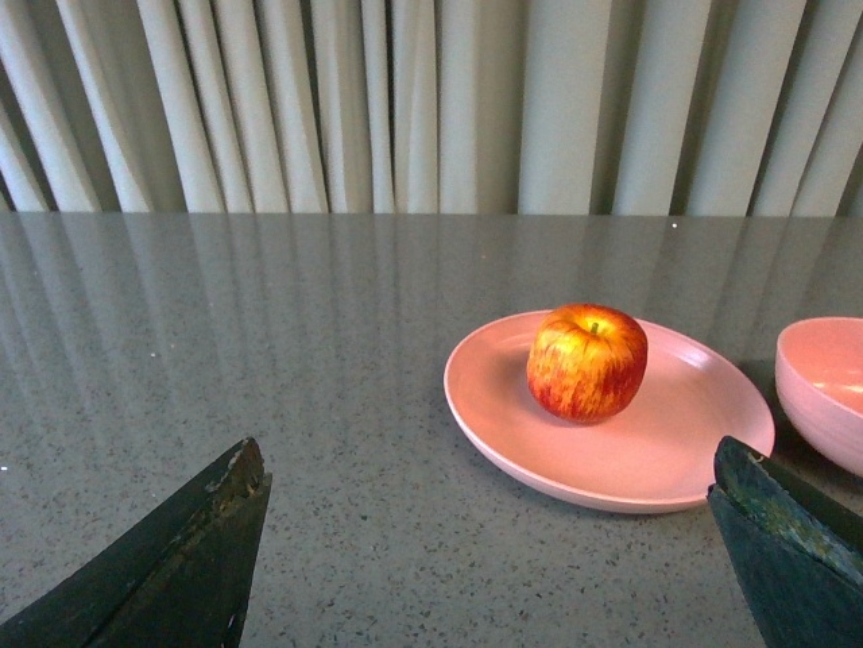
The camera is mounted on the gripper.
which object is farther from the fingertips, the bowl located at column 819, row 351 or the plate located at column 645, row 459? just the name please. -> the bowl
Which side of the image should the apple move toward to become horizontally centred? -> left
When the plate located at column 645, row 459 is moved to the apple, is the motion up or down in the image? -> up
